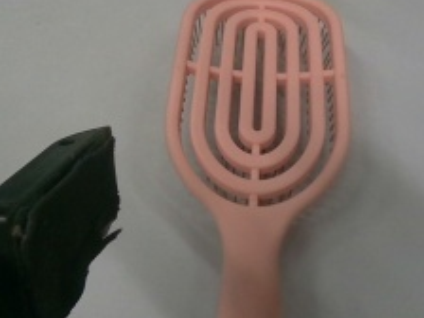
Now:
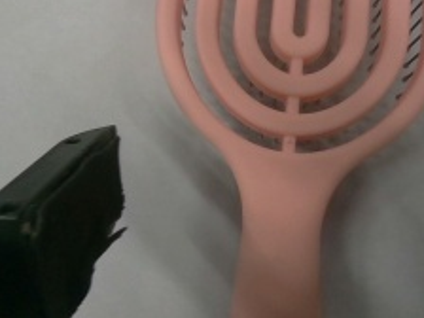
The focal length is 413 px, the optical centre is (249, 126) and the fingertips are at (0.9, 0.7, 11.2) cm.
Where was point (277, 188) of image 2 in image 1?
[246, 230]
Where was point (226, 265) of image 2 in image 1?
[211, 296]
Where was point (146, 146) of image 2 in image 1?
[151, 217]
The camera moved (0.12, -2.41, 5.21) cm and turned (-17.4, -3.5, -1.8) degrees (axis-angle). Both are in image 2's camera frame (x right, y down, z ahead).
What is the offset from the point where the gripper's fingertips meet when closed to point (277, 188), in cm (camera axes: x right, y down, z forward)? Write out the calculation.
In image 1: (246, 230)
Lens distortion: small
With the camera's turn undone = (246, 230) rotated by (17.4, 3.5, 1.8) degrees = (270, 103)
Parallax in y = 103 - 188 = -85 px
Pixels from centre = 103 - 126 = -23 px
Depth = (focal length * move down - pixels from centre * move ahead) / parallax = (413 * (-2.41) - (-23) * 5.21) / (-85) = (-995.33 - (-119.83)) / (-85) = -875.5 / (-85) = 10.3 cm
Right of the camera = (x - centre x) * depth / focal length = (277 - 249) * 10.3 / 413 = 0.7 cm
Down from the camera = (y - centre y) * depth / focal length = (188 - 126) * 10.3 / 413 = 1.5 cm
Offset = (right, down, depth) - fingertips = (0.7, 1.5, 10.3) - (0.9, 0.7, 11.2) = (-0.2, 0.8, -0.9) cm
Between the fingers? yes
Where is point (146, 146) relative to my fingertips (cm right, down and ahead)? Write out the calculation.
In image 1: (151, 217)
Lens distortion: small
With the camera's turn undone = (151, 217) rotated by (17.4, 3.5, 1.8) degrees = (178, 87)
Parallax in y = 87 - 146 = -59 px
Pixels from centre = 87 - 126 = -39 px
Depth = (focal length * move down - pixels from centre * move ahead) / parallax = (413 * (-2.41) - (-39) * 5.21) / (-59) = (-995.33 - (-203.19)) / (-59) = -792.14 / (-59) = 13.4 cm
Right of the camera = (x - centre x) * depth / focal length = (146 - 249) * 13.4 / 413 = -3.3 cm
Down from the camera = (y - centre y) * depth / focal length = (146 - 126) * 13.4 / 413 = 0.6 cm
Offset = (right, down, depth) - fingertips = (-3.3, 0.6, 13.4) - (0.9, 0.7, 11.2) = (-4.2, -0.1, 2.2) cm
Between the fingers? no
